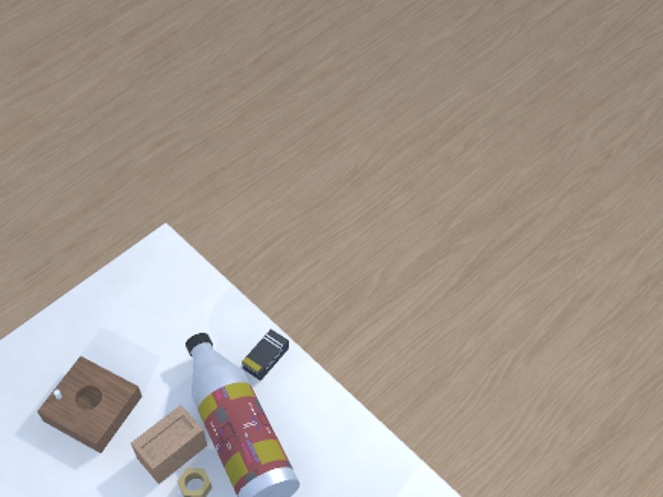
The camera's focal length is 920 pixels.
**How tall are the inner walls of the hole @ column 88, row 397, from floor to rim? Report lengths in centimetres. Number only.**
1.3

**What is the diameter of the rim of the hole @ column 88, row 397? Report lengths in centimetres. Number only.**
3.1

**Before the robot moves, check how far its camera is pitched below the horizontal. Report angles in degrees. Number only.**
55

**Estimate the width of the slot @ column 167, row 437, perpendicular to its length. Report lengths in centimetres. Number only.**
2.0

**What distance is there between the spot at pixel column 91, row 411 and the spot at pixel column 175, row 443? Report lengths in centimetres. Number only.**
11.3

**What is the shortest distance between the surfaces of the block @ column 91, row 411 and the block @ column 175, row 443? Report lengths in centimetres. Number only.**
3.9

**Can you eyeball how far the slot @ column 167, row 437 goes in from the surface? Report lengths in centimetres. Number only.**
0.4

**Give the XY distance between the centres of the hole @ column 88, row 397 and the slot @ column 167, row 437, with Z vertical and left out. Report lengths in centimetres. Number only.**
11.4

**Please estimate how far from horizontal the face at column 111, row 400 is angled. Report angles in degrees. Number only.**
0

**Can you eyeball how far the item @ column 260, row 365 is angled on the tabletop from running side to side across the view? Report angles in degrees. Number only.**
54

